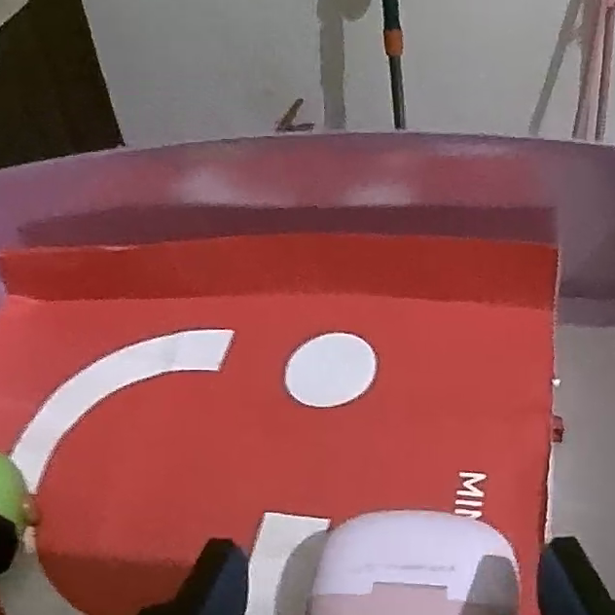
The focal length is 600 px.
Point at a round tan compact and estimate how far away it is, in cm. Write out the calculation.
Pixel: (413, 606)
Edges: (312, 587), (517, 613)
Size in the image = √((517 − 312)² + (613 − 587)²) = 207 px
True size ≈ 4.8 cm
Depth = focal length × true size / size in the image = 600 × 4.8 / 207 = 13.9 cm
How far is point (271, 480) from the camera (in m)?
0.18
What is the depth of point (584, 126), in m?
1.05
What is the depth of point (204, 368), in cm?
21.5
